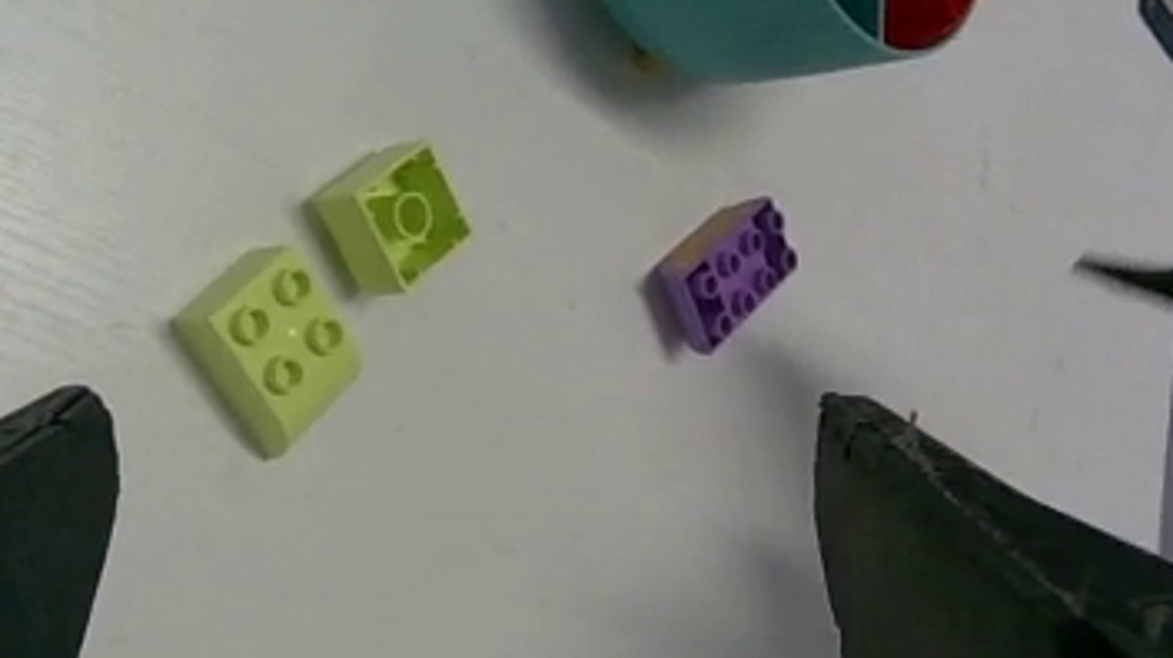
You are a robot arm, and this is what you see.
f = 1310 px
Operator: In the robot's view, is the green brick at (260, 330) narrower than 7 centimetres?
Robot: Yep
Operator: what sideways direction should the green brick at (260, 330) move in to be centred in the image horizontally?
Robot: Right
